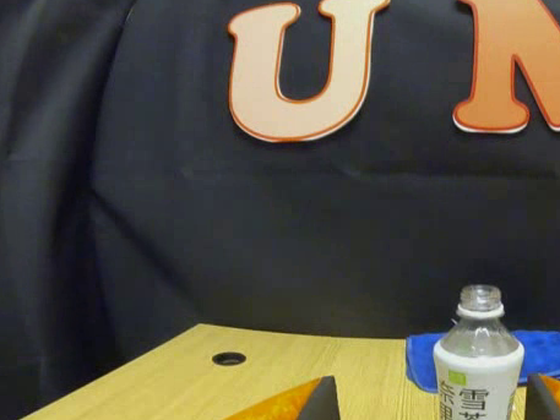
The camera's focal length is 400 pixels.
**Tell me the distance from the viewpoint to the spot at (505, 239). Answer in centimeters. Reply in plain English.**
Roughly 47.9cm from the viewpoint.

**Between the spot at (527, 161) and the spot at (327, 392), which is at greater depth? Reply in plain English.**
Farther: the spot at (527, 161)

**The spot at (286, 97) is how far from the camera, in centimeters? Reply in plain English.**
60.8cm from the camera.

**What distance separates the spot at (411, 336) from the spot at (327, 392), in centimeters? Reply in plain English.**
About 47.7cm apart.

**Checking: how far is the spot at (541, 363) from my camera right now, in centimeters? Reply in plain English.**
The spot at (541, 363) sits about 39.3cm away.

